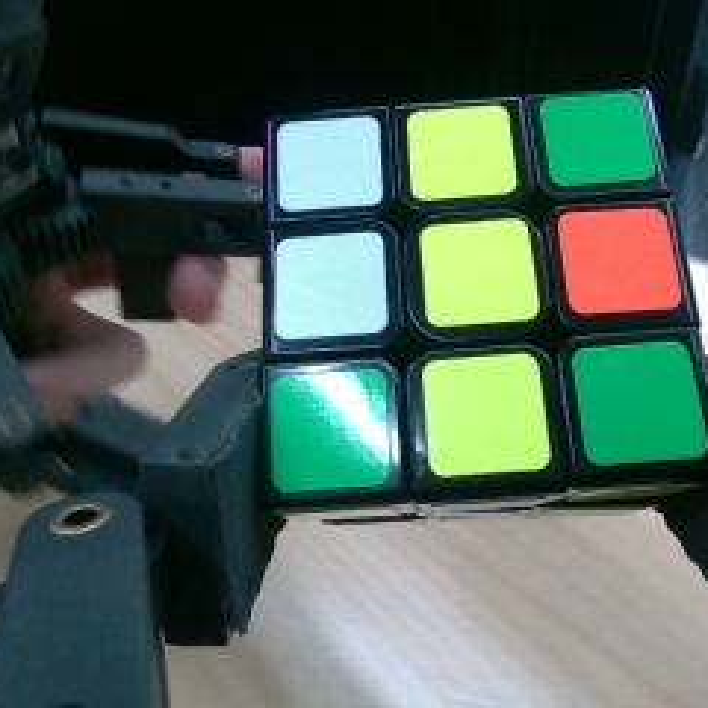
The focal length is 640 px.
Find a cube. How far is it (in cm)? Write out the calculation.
Position in the image: (479, 287)
Edge pixels: (268, 320), (692, 294)
Span in the image = √((692 − 268)² + (320 − 294)²) = 425 px
Physical span ≈ 5.8 cm
Distance from the camera = focal length × physical span ÷ span in the image = 640 × 5.8 ÷ 425 = 8.7 cm
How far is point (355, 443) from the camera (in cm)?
8.3
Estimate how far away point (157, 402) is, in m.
0.328
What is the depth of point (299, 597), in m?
0.226
